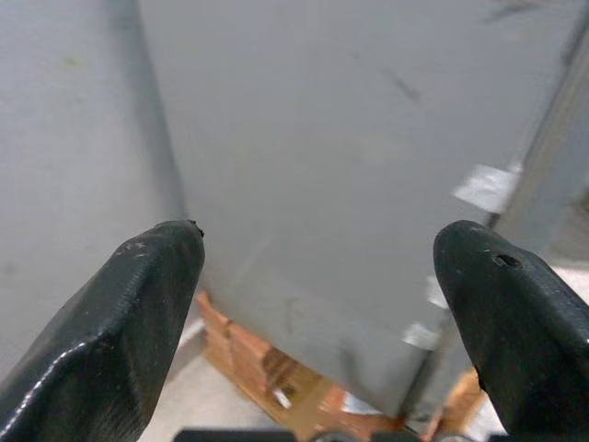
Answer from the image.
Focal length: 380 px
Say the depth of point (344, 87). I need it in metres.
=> Around 0.332 m.
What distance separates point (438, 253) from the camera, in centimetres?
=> Around 10.4 cm.
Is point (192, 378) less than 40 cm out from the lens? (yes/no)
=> No.
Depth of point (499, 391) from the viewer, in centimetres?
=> Around 7.4 cm.
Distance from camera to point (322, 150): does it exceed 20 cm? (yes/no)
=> Yes.
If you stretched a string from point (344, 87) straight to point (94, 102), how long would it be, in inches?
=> Around 14.8 in.
